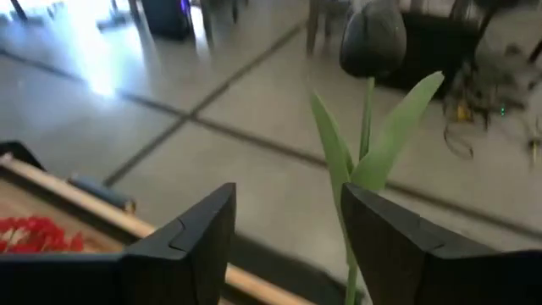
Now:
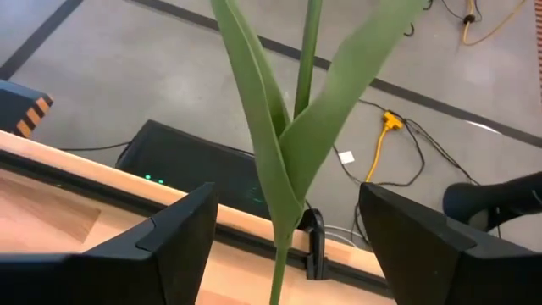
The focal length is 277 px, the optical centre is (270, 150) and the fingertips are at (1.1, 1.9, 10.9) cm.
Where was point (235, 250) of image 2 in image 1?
out of view
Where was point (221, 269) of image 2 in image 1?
out of view
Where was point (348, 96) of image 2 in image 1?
[393, 147]
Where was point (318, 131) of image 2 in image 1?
[374, 170]
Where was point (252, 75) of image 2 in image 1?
[334, 139]
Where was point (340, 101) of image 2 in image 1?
[388, 150]
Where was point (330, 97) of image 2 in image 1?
[381, 147]
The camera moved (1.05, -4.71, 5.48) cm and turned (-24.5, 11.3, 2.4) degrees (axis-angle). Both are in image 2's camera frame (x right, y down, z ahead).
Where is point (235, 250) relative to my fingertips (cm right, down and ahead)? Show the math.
Same point in image 1: out of view, so can't triangulate
Depth ~ 33.4 cm
Right of the camera = (x - centre x) * depth / focal length = (235 - 270) * 33.4 / 277 = -4.2 cm
Down from the camera = (y - centre y) * depth / focal length = (250 - 150) * 33.4 / 277 = 12.1 cm
Offset = (right, down, depth) - fingertips = (-4.2, 12.1, 33.4) - (1.1, 1.9, 10.9) = (-5.3, 10.2, 22.5) cm
Between the fingers? no
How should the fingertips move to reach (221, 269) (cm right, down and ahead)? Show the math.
Same point in image 1: out of view, so can't triangulate
Depth ~ 32.3 cm
Right of the camera = (x - centre x) * depth / focal length = (221 - 270) * 32.3 / 277 = -5.7 cm
Down from the camera = (y - centre y) * depth / focal length = (269 - 150) * 32.3 / 277 = 13.9 cm
Offset = (right, down, depth) - fingertips = (-5.7, 13.9, 32.3) - (1.1, 1.9, 10.9) = (-6.8, 12.0, 21.4) cm
Between the fingers? no
